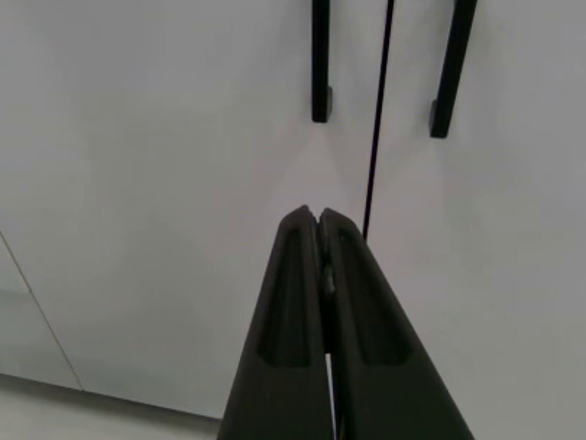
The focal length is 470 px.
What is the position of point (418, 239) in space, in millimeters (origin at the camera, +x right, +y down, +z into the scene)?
(105, 17, 395)

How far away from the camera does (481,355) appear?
469 mm

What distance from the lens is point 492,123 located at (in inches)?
12.65

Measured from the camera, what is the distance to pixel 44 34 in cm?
35.0

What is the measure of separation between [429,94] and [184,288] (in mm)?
315

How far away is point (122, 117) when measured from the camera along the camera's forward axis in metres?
0.382

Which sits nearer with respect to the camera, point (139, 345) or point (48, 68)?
point (48, 68)

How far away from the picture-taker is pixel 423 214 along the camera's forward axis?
37.9cm

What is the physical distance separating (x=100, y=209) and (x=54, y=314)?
216 mm

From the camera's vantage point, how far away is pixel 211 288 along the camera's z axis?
0.491 m

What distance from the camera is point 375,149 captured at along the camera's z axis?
0.357 m

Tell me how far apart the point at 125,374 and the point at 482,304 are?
471 millimetres

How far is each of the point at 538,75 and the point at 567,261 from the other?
16.2 centimetres

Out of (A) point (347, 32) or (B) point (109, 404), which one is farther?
(B) point (109, 404)

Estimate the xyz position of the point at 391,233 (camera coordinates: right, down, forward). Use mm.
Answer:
(83, 12, 396)

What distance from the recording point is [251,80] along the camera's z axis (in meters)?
0.343

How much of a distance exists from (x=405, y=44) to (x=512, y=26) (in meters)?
0.061

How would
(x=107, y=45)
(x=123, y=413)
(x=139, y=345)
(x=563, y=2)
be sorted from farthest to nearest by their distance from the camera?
(x=123, y=413), (x=139, y=345), (x=107, y=45), (x=563, y=2)

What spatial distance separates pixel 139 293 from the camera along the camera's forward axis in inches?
20.42

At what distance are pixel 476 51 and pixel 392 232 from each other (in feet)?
0.507

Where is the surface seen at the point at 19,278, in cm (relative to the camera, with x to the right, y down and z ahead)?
(-32.0, 6.9, 54.7)

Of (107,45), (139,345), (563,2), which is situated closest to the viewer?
(563,2)
